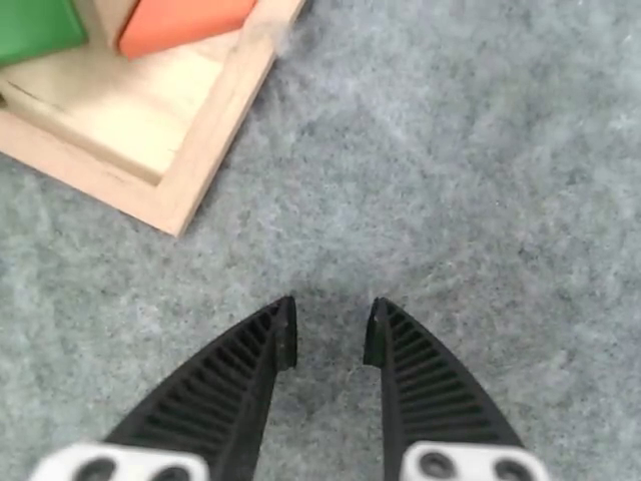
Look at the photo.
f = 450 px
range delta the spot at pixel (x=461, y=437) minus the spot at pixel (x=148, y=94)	-44 mm
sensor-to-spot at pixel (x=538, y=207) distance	147 mm
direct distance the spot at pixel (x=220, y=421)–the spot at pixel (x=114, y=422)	62 mm
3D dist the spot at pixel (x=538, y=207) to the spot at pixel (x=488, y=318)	39 mm
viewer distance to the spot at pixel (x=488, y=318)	145 mm
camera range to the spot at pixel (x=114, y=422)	129 mm
